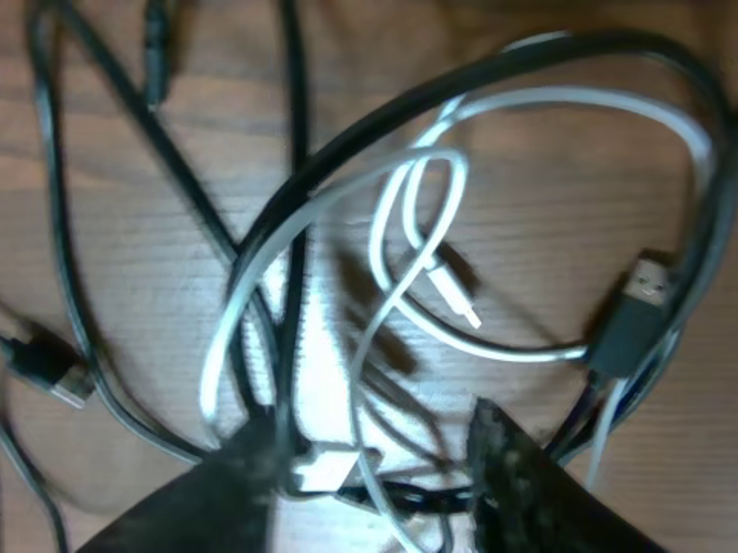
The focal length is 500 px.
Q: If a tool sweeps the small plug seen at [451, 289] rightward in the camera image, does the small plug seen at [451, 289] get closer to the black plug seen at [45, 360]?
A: no
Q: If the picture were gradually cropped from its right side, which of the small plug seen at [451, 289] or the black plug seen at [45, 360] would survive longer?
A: the black plug
